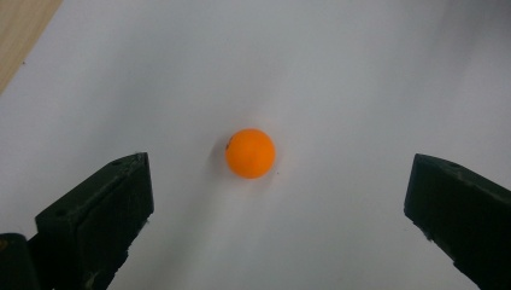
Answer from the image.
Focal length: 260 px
Is the orange ball seen at (250, 154)'s width under 7 centimetres? Return a boolean. -> True
